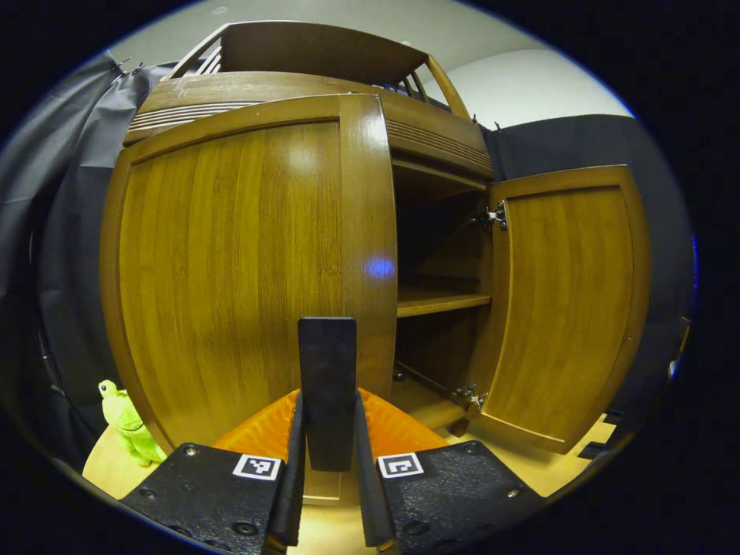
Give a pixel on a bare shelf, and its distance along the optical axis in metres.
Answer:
(441, 302), 0.339 metres

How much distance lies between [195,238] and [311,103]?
137mm

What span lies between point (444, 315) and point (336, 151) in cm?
43.5

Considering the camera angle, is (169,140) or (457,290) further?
(457,290)

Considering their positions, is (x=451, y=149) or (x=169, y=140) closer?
(x=169, y=140)

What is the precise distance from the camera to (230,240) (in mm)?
129

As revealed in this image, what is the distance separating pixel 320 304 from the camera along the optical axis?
0.138m

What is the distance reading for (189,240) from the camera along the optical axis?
0.123 meters

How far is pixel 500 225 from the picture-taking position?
0.344m

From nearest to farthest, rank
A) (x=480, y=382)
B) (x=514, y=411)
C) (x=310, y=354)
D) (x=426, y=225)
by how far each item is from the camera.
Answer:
1. (x=310, y=354)
2. (x=514, y=411)
3. (x=480, y=382)
4. (x=426, y=225)

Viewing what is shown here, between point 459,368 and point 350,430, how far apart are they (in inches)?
15.96

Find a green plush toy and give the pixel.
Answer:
(126,420)

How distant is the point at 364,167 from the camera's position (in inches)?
5.50

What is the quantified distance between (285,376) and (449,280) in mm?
402

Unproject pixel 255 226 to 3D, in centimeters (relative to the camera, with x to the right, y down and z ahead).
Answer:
(-6.7, -3.5, 13.2)

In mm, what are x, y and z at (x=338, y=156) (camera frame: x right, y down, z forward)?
(-17, -89, 140)

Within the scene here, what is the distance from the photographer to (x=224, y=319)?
0.128 metres

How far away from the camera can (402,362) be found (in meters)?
0.642

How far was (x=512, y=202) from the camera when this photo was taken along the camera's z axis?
1.059 ft
